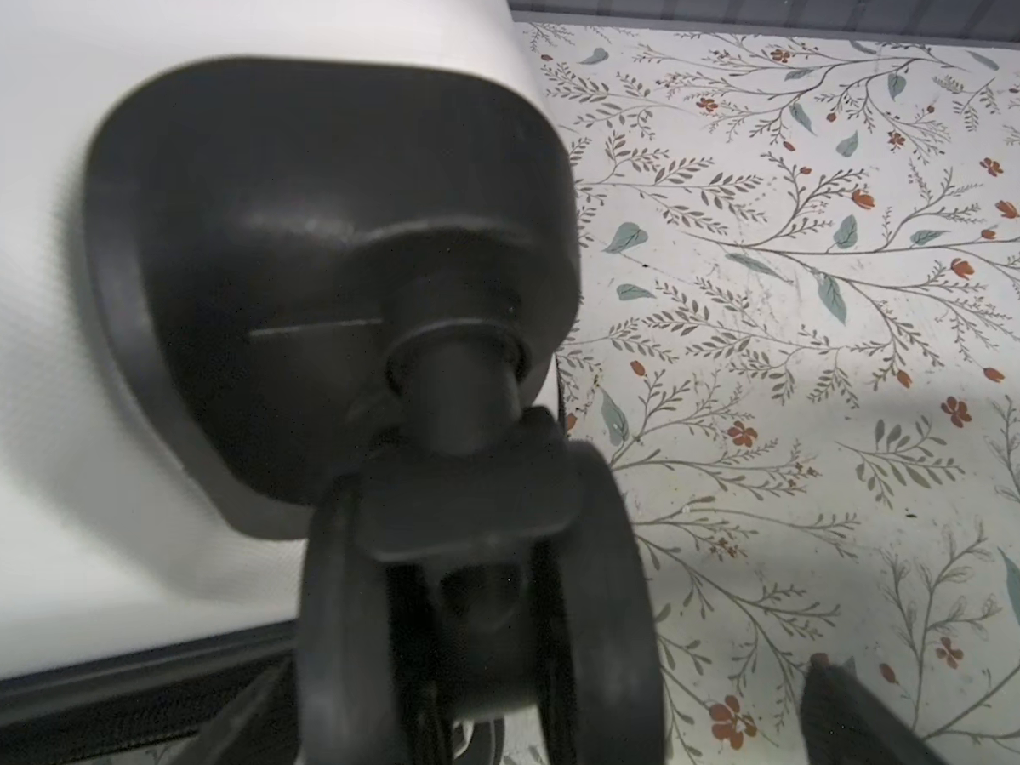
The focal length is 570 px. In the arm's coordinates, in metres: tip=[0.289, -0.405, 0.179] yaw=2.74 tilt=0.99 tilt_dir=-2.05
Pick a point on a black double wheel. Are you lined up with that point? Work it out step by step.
Black double wheel: at (484, 659)
Spot straight below the gripper: (545, 705)
Error right in the picture ~ -0.011 m
Error up in the picture ~ 0.005 m
Picture right, in the arm's axes = (cos(yaw), sin(yaw)) = (cos(2.74), sin(2.74)) = (-0.920, 0.391)
Picture up, in the arm's axes = (-sin(yaw), cos(yaw)) = (-0.391, -0.920)
Move = error right * picture right + error up * picture up = -0.011 * (-0.920, 0.391) + 0.005 * (-0.391, -0.920) = (0.008, -0.009) m
Goal = tip + move = (0.289, -0.405) + (0.008, -0.009) = (0.297, -0.414) m
Length of the move = sqrt(0.008**2 + (-0.009)**2) = 0.012 m
Lined up (within 0.02 m)? 0.012 < 0.02, so yes
